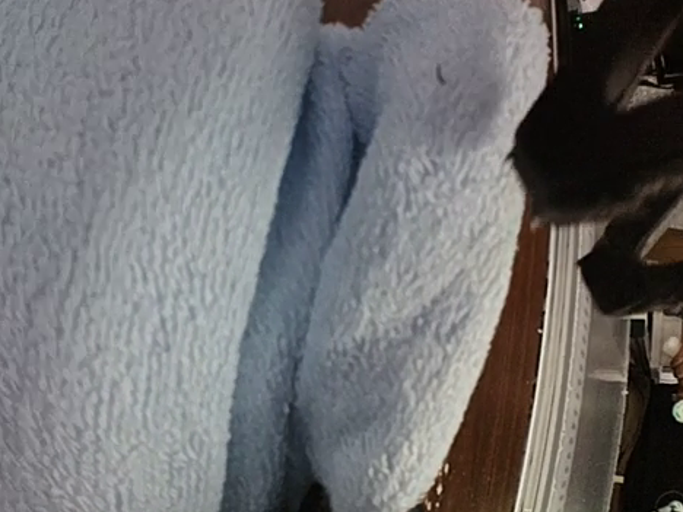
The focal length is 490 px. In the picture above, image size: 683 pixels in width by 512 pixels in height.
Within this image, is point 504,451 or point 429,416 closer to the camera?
point 429,416

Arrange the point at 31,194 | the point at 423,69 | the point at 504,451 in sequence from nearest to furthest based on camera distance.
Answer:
the point at 31,194 → the point at 423,69 → the point at 504,451

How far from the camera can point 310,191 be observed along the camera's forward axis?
0.279 feet

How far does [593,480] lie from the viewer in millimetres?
456

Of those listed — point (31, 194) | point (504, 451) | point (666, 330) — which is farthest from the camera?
point (666, 330)

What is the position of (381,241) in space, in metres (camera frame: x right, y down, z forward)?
(0.006, -0.002, 0.078)

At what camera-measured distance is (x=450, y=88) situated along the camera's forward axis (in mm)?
76

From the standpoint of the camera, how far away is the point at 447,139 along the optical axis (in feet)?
0.25

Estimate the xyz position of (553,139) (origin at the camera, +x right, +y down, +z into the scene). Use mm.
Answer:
(30, -16, 63)

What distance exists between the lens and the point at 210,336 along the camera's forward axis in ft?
0.22

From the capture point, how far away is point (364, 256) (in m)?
0.08

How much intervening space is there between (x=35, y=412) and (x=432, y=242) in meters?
0.06

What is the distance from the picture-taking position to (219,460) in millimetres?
69

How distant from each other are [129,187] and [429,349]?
0.173 ft

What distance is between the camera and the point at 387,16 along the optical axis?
8.2 centimetres

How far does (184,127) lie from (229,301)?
0.082 ft

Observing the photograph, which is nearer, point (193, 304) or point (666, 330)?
point (193, 304)

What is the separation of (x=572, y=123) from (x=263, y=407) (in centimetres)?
6.7

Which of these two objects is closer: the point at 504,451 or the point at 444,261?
the point at 444,261

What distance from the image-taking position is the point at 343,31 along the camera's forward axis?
8.6 centimetres

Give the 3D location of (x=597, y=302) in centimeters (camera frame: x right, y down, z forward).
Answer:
(6.0, 1.1, 10.4)

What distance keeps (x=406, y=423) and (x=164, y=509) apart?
4.1 centimetres

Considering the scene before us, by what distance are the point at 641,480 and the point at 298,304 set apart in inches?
39.00
